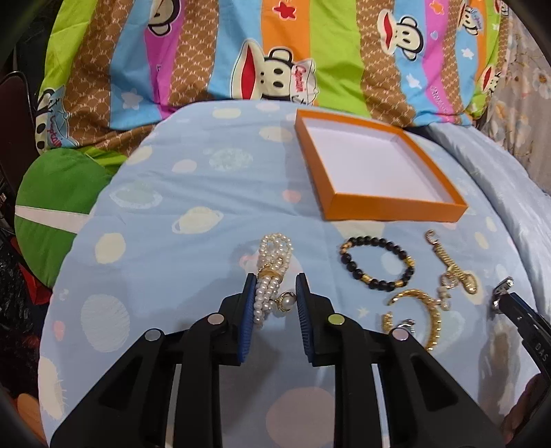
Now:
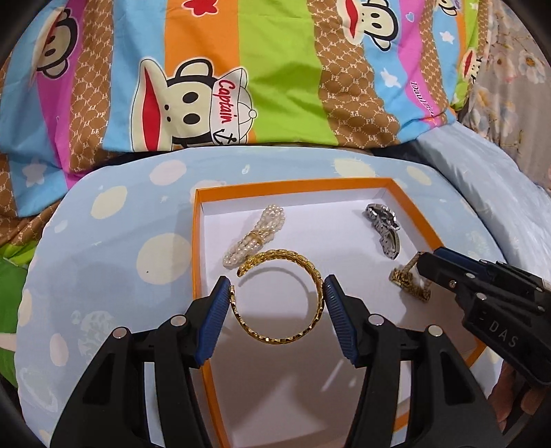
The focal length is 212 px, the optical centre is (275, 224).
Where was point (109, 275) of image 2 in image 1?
[239, 137]
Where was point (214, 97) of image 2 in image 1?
[292, 74]
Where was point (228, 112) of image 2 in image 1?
[301, 86]
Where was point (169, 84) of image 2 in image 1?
[265, 60]
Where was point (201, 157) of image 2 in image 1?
[287, 105]
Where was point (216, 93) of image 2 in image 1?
[293, 73]
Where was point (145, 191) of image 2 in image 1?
[255, 112]
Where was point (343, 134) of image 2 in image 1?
[375, 114]
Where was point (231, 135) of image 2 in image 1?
[303, 100]
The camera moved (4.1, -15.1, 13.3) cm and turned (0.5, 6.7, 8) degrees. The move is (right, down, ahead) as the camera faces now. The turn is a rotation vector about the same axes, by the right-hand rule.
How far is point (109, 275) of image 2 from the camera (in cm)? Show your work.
In image 1: (239, 137)
Lens distortion: too large to triangulate
Depth ≈ 13.4 cm
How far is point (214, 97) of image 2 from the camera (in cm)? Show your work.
In image 1: (292, 74)
Lens distortion: too large to triangulate
Depth ≈ 28.8 cm
